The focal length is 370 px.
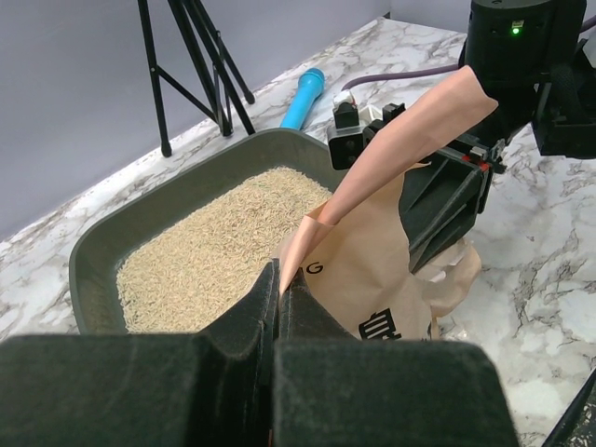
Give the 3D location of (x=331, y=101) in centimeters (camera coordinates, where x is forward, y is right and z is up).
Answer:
(68.2, 5.7, 23.8)

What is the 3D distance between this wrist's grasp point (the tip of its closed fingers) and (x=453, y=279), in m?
0.157

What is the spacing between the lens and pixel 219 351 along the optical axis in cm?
4.1

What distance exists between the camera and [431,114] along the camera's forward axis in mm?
107

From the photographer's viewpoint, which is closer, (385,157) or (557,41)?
(385,157)

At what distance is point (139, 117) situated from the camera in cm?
66.2

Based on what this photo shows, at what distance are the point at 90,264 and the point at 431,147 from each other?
0.471m

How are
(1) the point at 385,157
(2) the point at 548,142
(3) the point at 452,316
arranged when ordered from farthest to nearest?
1. (3) the point at 452,316
2. (2) the point at 548,142
3. (1) the point at 385,157

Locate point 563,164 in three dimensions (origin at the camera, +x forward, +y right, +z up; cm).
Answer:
(46.9, 34.3, 8.3)

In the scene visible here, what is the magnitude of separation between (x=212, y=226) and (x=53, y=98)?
1.101 ft

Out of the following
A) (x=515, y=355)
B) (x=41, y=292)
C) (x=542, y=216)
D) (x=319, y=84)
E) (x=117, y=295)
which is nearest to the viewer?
(x=515, y=355)

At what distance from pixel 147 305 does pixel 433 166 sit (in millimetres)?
367

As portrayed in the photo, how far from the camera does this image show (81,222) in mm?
595

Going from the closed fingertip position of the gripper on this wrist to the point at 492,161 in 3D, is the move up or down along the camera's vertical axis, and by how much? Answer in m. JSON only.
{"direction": "up", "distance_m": 0.065}

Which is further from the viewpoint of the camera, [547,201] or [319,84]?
[319,84]

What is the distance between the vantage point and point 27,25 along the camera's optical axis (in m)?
0.506

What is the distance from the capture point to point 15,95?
0.534m

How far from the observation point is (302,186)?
53.0 cm

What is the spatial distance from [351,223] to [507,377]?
280 mm

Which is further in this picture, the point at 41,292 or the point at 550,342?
the point at 41,292

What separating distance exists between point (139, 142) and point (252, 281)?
415 millimetres

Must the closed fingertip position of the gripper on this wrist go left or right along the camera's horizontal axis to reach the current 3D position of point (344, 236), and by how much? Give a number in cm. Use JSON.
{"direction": "right", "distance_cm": 2.4}

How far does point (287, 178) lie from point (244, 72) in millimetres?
327

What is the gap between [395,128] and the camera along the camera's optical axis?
11.3 cm

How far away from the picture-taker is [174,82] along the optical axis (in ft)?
1.929

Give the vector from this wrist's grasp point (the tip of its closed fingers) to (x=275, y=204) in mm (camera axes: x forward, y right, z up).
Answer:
(353, -28, 51)

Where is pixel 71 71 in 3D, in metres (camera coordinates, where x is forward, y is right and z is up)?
(0.563, -0.358, 0.245)
